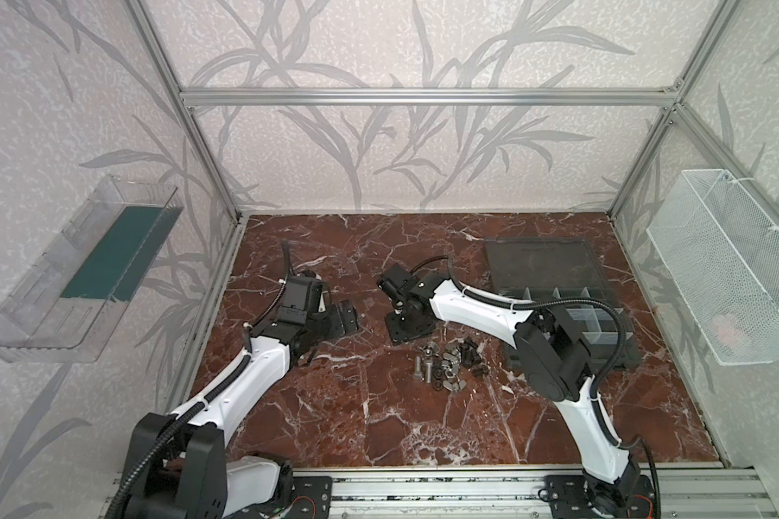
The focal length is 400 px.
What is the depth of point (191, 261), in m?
1.064
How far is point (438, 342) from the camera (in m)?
0.958
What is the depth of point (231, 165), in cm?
113.7
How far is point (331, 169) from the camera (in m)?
1.158
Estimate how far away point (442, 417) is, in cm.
85.3
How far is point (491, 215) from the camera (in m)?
1.240
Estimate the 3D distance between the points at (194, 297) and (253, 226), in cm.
26.3
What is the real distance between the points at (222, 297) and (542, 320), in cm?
82.1
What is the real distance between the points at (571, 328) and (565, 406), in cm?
11.6
